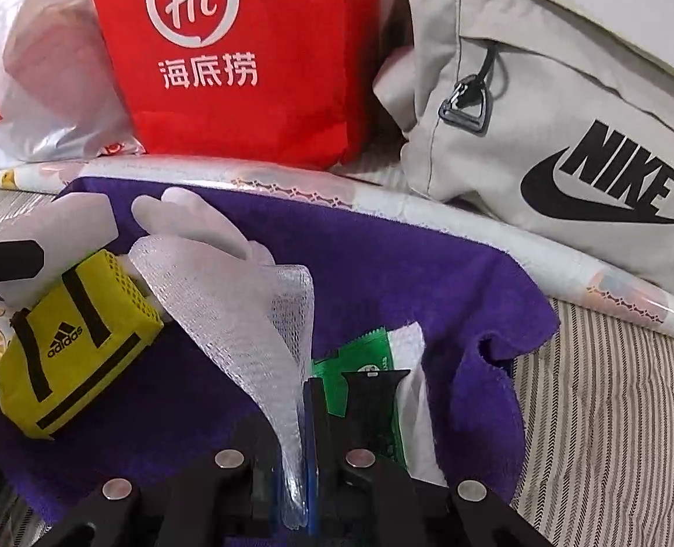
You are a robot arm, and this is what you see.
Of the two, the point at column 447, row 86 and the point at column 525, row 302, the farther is the point at column 447, row 86.
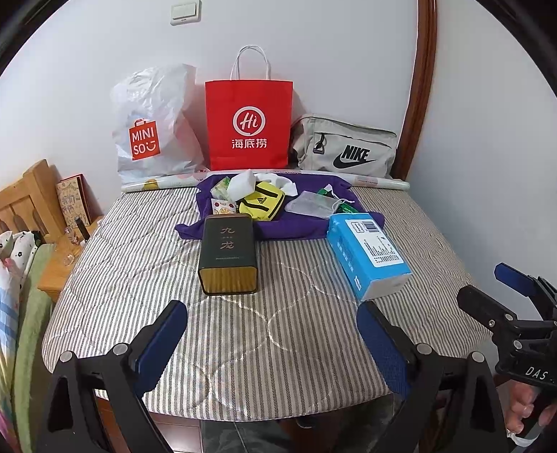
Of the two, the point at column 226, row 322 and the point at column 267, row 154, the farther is the point at column 267, row 154.
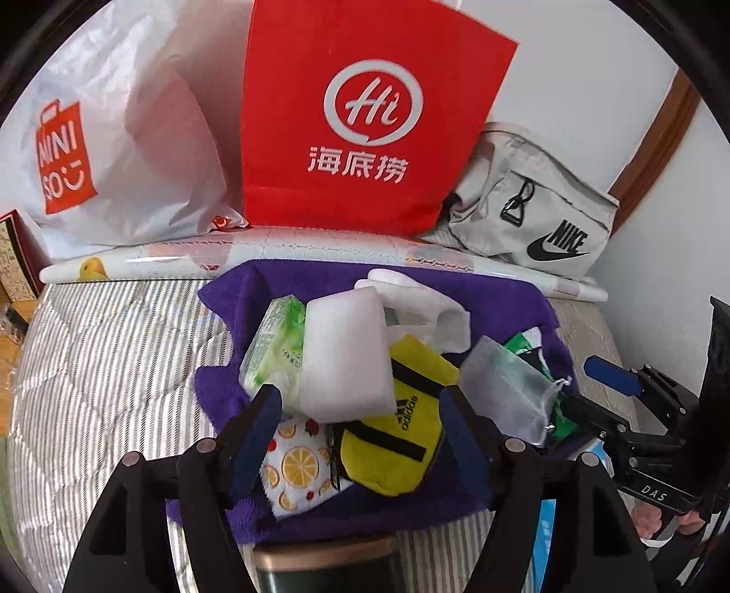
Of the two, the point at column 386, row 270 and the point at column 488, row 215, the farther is the point at column 488, row 215.
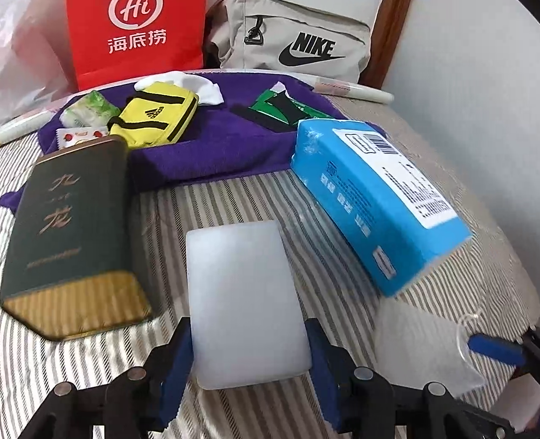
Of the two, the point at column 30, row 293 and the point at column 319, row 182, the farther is the point at column 319, row 182.
